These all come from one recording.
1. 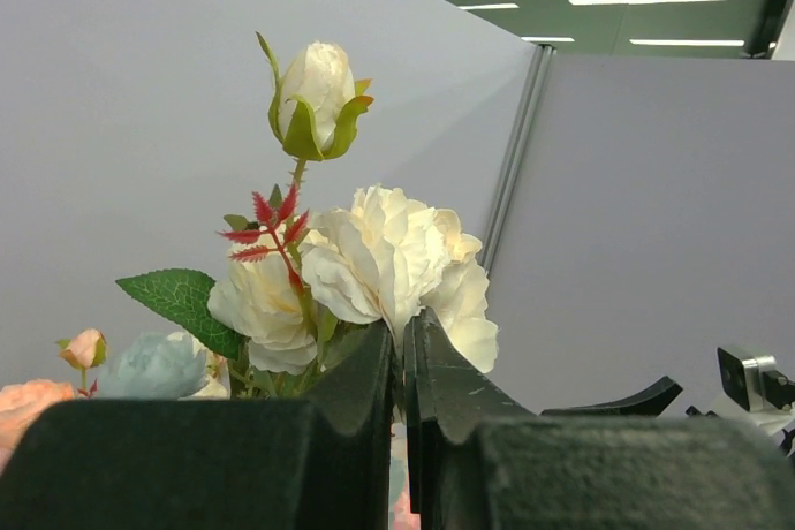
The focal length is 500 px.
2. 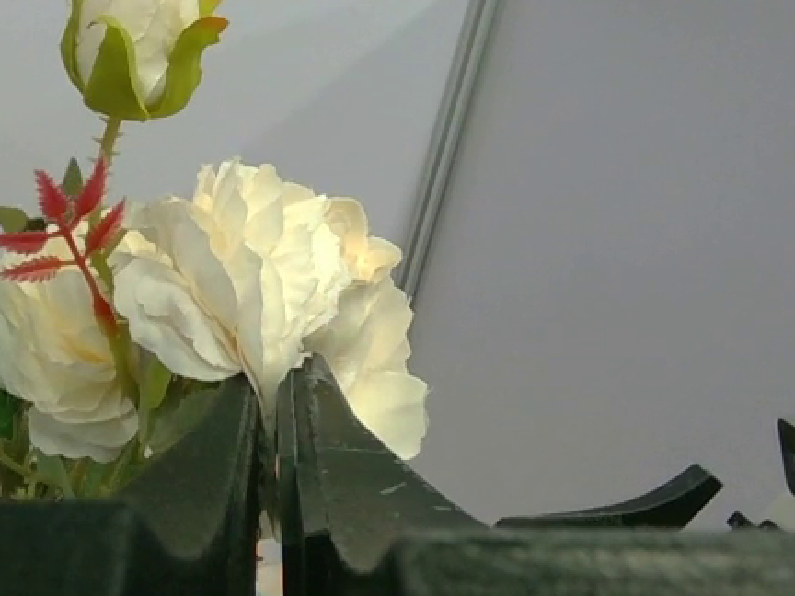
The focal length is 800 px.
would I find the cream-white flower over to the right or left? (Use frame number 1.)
left
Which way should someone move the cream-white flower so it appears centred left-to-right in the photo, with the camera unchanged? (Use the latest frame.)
right
